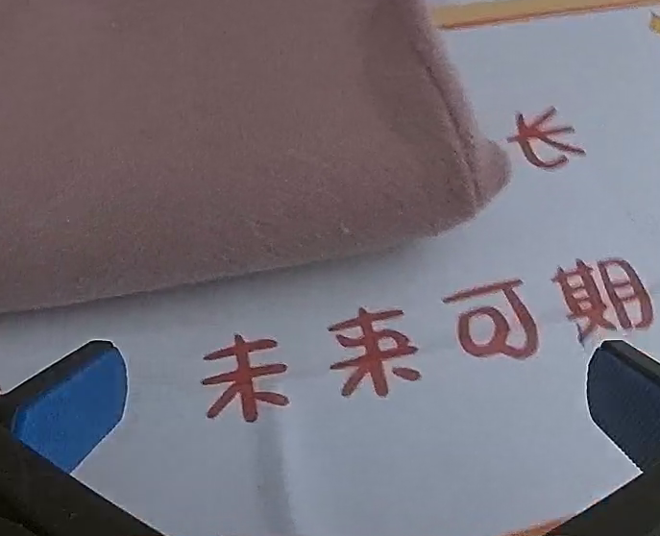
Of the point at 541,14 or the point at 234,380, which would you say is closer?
the point at 234,380

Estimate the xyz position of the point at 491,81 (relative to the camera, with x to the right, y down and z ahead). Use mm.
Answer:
(59, -68, 253)

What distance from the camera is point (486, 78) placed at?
0.254m

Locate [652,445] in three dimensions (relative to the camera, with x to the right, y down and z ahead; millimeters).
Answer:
(49, 29, 101)

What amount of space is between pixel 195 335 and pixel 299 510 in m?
0.060

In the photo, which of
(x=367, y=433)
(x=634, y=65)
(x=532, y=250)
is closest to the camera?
(x=367, y=433)

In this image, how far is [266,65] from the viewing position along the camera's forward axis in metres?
0.219

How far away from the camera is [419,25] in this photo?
0.683 ft

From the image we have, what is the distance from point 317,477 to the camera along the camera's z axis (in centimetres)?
18.3

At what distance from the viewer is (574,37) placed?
263 mm

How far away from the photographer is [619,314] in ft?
0.661

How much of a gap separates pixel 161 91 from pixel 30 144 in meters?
0.046

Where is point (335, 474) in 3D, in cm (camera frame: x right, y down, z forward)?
(0.1, 5.4, 18.3)

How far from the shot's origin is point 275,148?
197 mm

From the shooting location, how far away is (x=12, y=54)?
239mm

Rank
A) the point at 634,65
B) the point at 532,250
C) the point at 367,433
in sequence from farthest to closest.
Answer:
the point at 634,65 → the point at 532,250 → the point at 367,433

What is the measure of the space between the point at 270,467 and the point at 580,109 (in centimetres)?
16.3

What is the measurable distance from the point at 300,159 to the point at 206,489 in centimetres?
9.3

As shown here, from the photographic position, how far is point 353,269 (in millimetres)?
215

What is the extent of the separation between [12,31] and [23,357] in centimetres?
12.9

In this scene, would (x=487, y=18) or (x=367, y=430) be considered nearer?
(x=367, y=430)

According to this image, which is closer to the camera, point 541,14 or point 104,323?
point 104,323

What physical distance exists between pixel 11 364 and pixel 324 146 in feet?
0.378
